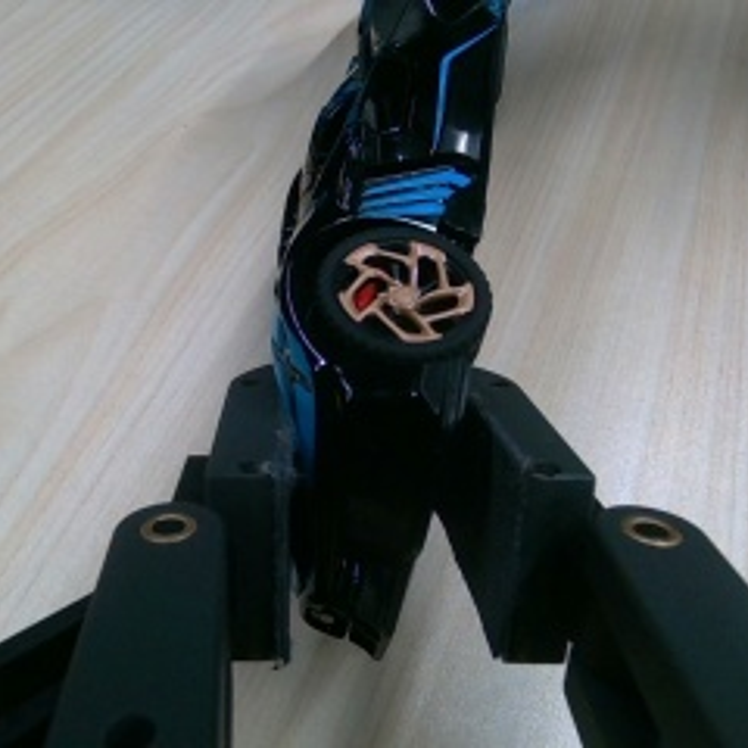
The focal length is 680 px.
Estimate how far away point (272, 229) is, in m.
0.184
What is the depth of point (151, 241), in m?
0.183
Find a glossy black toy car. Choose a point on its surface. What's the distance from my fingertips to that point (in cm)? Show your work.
Where the fingertips would meet: at (366, 419), depth ≈ 11.4 cm
Glossy black toy car: at (384, 294), depth ≈ 7.4 cm
Forward = object depth − fingertip depth = 7.4 − 11.4 = -4.0 cm
Right of the fingertips ≈ -0.1 cm
Down from the fingertips ≈ -1.6 cm
Straight-line distance = √(forward² + right² + down²) = √((-4.0)² + (-0.1)² + (-1.6)²) = 4.3 cm
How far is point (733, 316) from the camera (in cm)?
16.3
